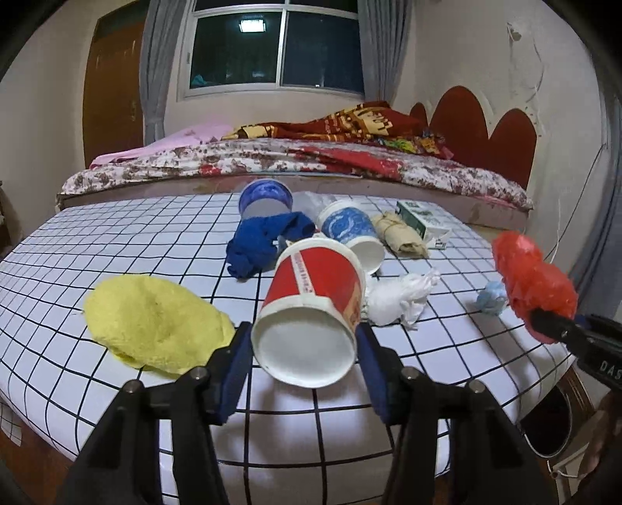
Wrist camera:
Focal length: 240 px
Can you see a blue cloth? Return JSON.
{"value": true}
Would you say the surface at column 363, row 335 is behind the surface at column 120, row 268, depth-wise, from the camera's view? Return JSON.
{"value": false}
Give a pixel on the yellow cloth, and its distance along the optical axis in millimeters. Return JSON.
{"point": [156, 323], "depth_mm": 143}
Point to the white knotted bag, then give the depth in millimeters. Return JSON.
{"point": [397, 299], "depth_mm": 193}
